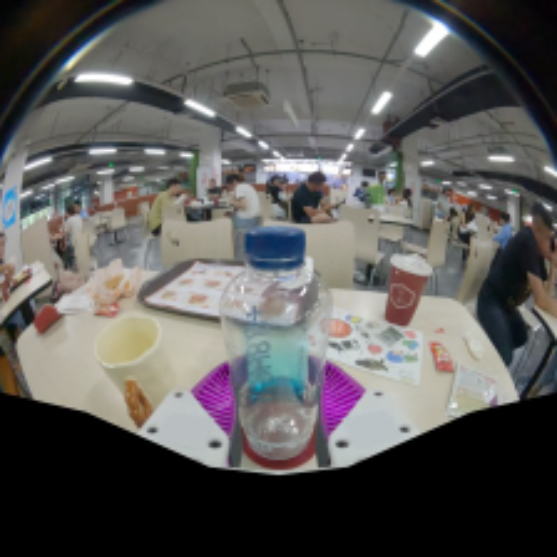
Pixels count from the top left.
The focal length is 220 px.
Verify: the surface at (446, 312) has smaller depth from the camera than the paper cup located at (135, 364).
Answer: No
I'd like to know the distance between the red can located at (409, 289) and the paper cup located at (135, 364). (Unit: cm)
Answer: 41.6 cm
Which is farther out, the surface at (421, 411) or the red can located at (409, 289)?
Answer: The red can located at (409, 289)
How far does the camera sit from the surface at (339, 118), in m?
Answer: 4.694 m
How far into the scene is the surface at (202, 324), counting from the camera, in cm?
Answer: 38.6 cm
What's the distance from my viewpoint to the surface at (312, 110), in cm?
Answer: 437.4 cm
